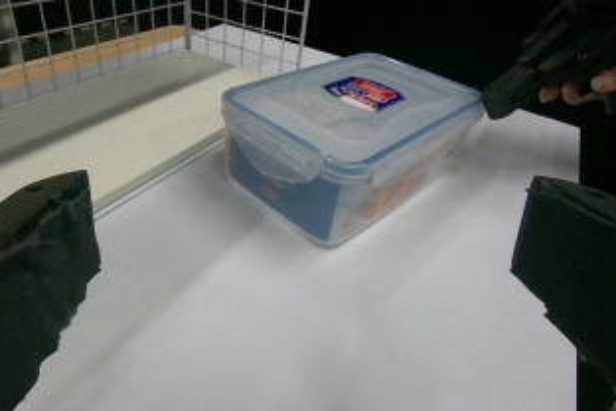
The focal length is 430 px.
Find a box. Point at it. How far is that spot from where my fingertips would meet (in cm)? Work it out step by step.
Where the fingertips would meet: at (301, 202), depth ≈ 11.4 cm
Box: at (350, 141), depth ≈ 25.9 cm
Ahead = object depth − fingertip depth = 25.9 − 11.4 = 14.5 cm
Right of the fingertips ≈ 4.2 cm
Down from the fingertips ≈ -2.7 cm
Straight-line distance = √(ahead² + right² + down²) = √(14.5² + 4.2² + (-2.7)²) = 15.3 cm
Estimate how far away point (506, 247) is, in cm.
29.1
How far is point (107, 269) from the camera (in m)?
0.245
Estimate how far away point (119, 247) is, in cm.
25.9
